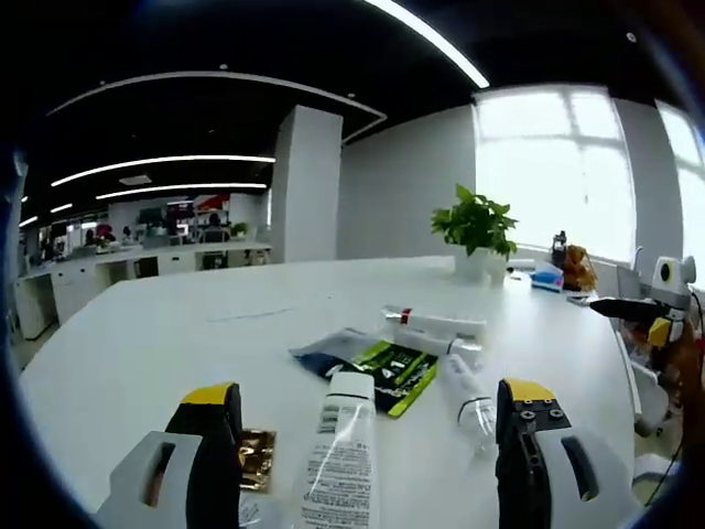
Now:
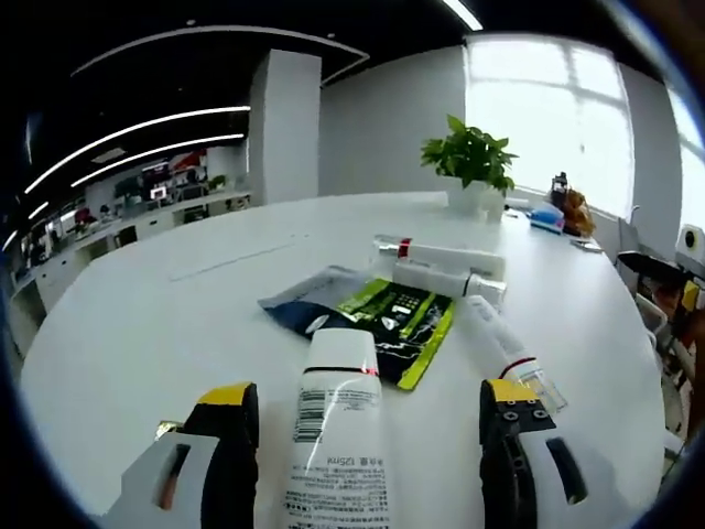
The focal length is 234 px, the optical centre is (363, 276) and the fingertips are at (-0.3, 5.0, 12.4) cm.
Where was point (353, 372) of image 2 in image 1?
[358, 397]
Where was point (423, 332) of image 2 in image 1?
[412, 380]
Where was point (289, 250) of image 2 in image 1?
[311, 311]
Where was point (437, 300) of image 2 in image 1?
[427, 358]
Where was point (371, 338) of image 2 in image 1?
[373, 380]
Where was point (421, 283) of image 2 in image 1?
[415, 345]
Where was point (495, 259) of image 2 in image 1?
[478, 326]
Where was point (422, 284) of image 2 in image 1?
[416, 346]
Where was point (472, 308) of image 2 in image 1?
[448, 363]
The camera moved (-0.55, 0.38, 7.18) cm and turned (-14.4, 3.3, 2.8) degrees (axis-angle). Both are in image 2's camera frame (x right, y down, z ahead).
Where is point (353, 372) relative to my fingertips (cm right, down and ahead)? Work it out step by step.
Same point in image 1: (358, 397)
Lens distortion: too large to triangulate
Depth: about 10.5 cm
Right of the camera: about -0.5 cm
Down from the camera: about 4.5 cm
Offset = (right, down, depth) - fingertips = (-0.5, 4.5, 10.5) - (-0.3, 5.0, 12.4) = (-0.2, -0.5, -1.9) cm
Between the fingers? yes
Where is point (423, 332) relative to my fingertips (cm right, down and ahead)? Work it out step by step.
Same point in image 1: (412, 380)
Lens distortion: too large to triangulate
Depth: about 17.3 cm
Right of the camera: about 4.7 cm
Down from the camera: about 4.3 cm
Offset = (right, down, depth) - fingertips = (4.7, 4.3, 17.3) - (-0.3, 5.0, 12.4) = (5.0, -0.7, 4.9) cm
Between the fingers? no
